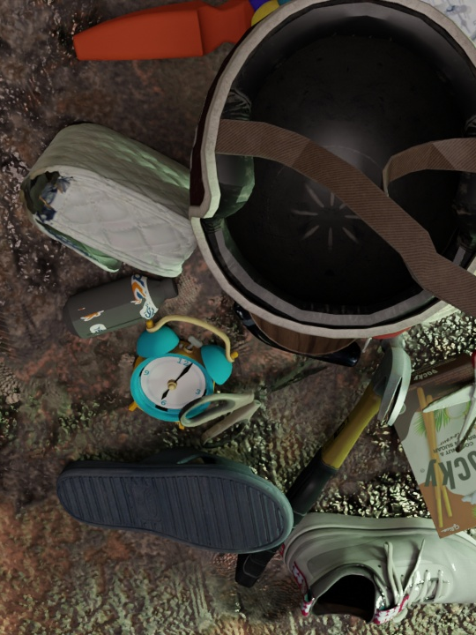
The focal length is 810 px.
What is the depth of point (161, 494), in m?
0.82
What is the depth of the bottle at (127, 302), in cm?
78.6
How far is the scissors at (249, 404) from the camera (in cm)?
83.5
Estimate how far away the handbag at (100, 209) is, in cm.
67.0
